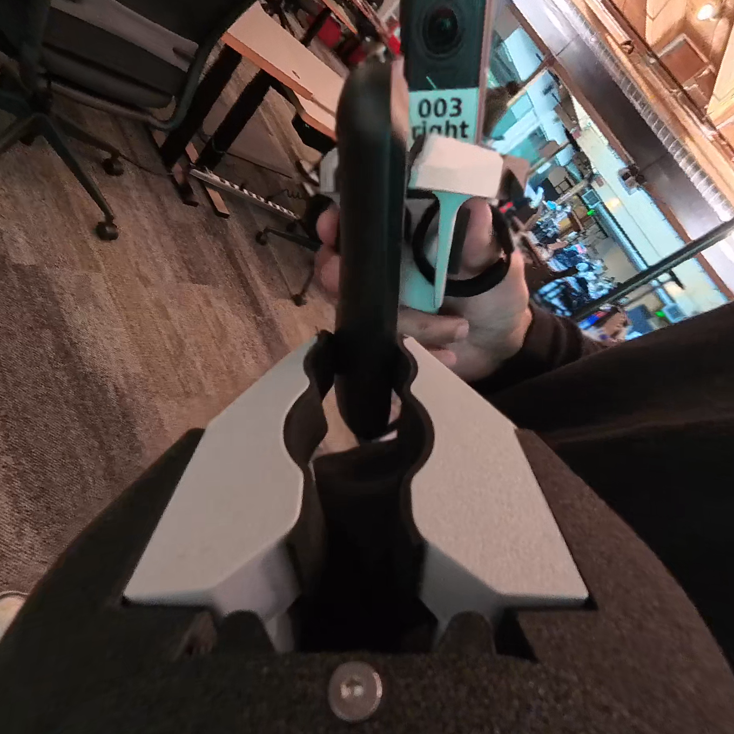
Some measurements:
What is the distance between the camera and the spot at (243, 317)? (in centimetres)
approximately 193 cm

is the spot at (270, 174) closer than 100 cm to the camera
no

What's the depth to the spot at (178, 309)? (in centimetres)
approximately 167 cm

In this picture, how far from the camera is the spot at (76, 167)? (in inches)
approximately 58 in

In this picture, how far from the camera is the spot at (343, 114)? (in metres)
approximately 0.09 m

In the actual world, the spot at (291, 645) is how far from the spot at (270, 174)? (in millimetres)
approximately 3114 mm

